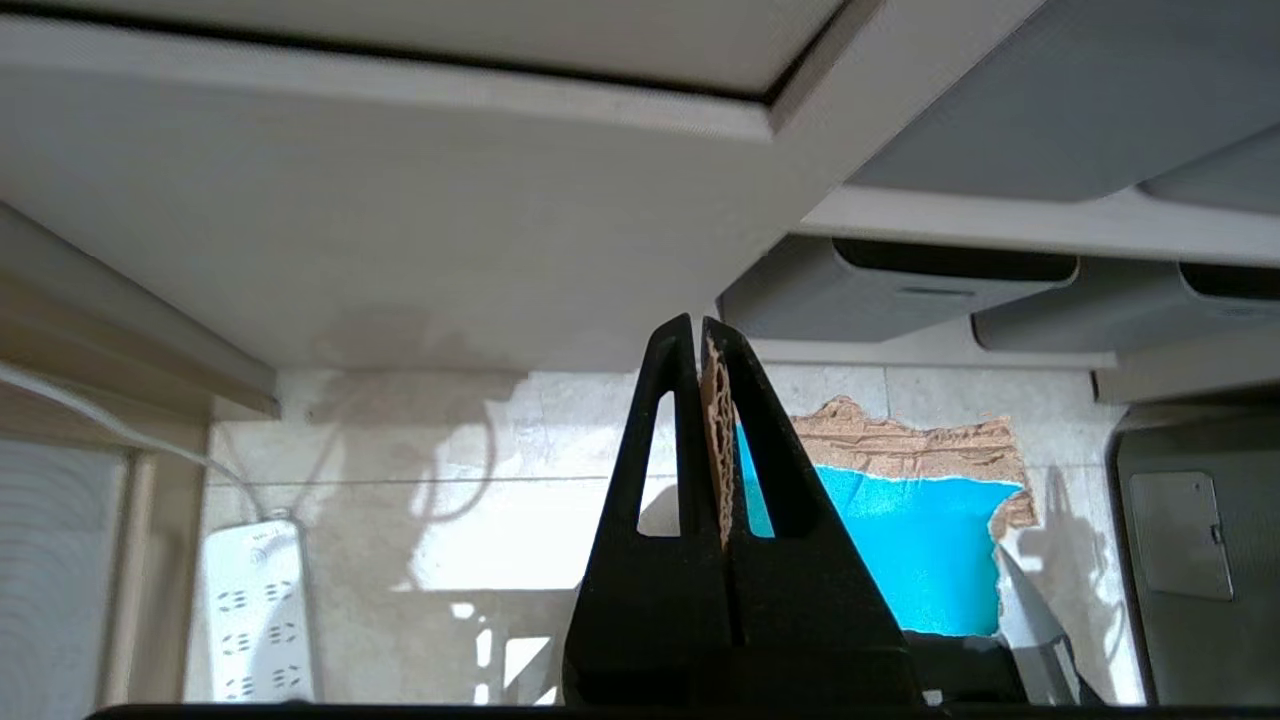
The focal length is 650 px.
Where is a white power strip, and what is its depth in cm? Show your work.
Pixel: (255, 599)
Opposite edges: (205, 614), (307, 607)
Span in pixels = √((307 − 205)² + (614 − 607)²) = 102 px
Physical span ≈ 10.0 cm
Depth = focal length × physical span ÷ span in pixels = 650 × 10.0 ÷ 102 = 63.7 cm
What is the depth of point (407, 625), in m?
0.726
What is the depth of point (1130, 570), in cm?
92.7
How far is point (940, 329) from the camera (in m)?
0.899
